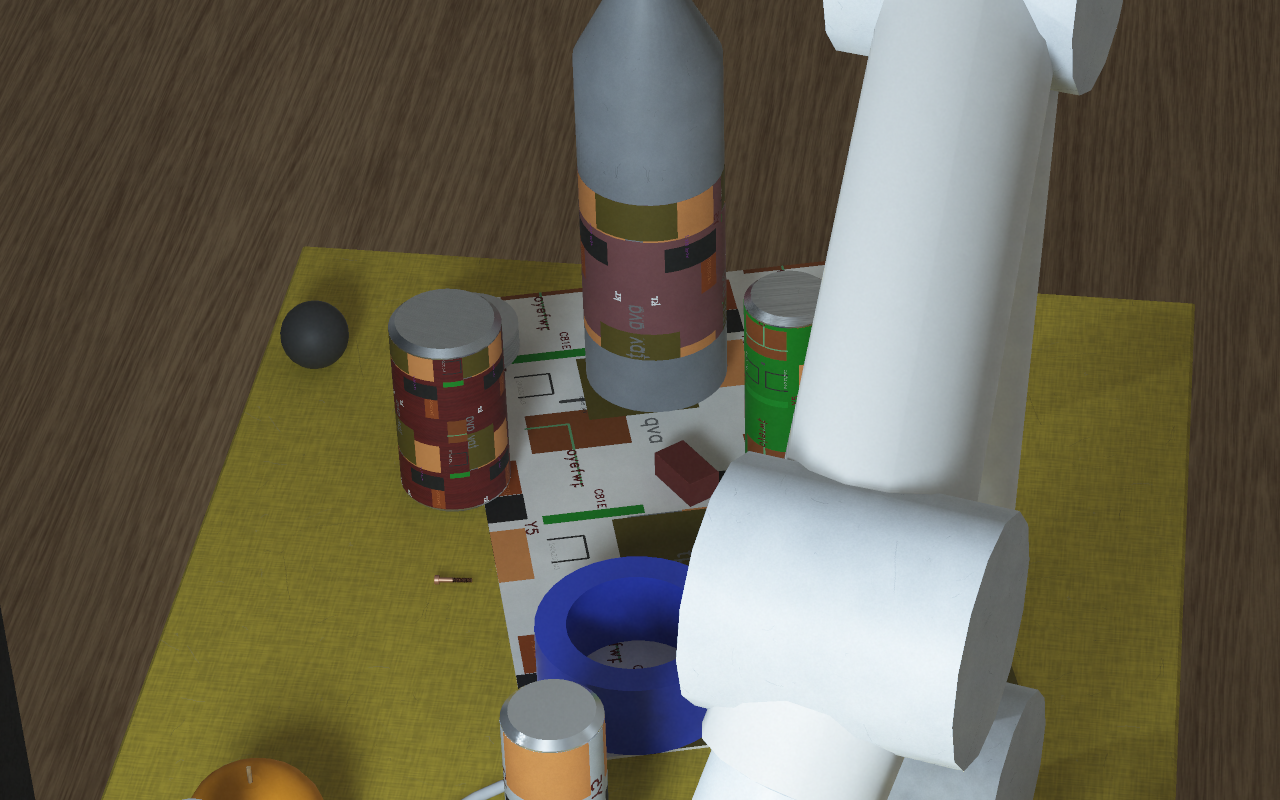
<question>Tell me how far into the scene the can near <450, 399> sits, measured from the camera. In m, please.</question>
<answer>Around 2.10 m.</answer>
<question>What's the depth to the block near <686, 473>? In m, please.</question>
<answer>Around 2.15 m.</answer>
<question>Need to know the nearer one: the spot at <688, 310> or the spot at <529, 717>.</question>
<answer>The spot at <529, 717>.</answer>
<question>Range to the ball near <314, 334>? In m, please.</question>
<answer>Around 2.24 m.</answer>
